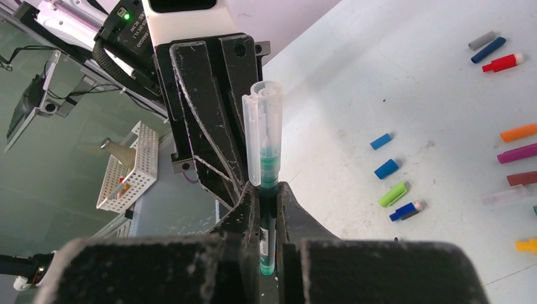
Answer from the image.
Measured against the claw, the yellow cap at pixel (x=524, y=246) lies right.
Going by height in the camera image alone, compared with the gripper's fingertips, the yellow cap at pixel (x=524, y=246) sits lower.
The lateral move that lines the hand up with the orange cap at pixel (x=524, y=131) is 0.285 m to the right.
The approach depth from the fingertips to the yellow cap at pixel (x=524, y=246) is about 0.013 m.
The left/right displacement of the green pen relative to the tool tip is 0.002 m to the left.
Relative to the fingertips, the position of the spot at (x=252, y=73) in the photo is higher.
